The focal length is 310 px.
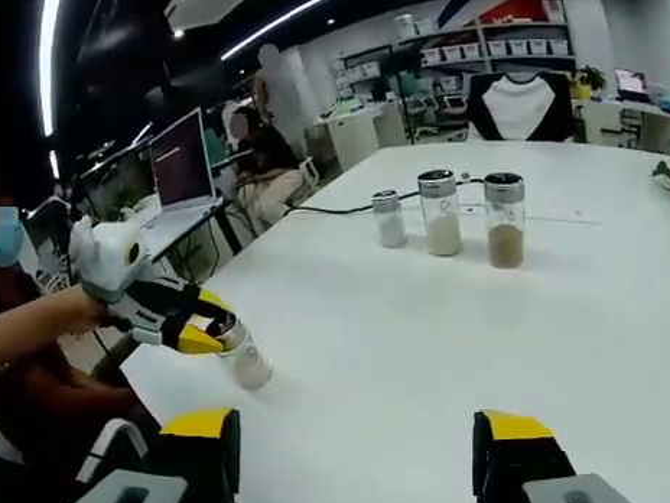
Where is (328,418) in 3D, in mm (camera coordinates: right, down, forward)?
(-9, 164, 269)

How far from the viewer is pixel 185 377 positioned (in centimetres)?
38.2

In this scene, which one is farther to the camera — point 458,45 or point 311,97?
point 311,97

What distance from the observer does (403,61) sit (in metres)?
3.16

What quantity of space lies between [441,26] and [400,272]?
5.21m

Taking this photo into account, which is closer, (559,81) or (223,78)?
(559,81)

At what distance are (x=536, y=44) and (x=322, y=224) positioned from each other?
4761mm

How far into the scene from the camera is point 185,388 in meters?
0.36

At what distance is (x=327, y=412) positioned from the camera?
277mm

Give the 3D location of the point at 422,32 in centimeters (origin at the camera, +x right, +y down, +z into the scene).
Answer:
(135.3, -368.8, 394.9)

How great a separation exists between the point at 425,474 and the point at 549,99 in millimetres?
1185

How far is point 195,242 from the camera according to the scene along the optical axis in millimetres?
2400

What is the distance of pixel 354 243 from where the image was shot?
1.868ft

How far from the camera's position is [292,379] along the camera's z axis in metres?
0.33

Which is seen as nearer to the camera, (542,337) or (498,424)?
(498,424)

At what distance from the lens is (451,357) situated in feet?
0.94

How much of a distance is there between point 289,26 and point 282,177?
4.36m

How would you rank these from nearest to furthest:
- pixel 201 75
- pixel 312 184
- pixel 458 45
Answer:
pixel 201 75
pixel 312 184
pixel 458 45

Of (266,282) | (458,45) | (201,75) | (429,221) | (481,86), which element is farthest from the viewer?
(458,45)

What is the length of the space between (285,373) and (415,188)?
55.2 cm

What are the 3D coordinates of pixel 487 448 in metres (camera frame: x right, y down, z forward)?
(0.049, 0.064, 0.075)

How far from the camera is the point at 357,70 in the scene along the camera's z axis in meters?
4.92

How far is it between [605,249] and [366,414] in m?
0.42
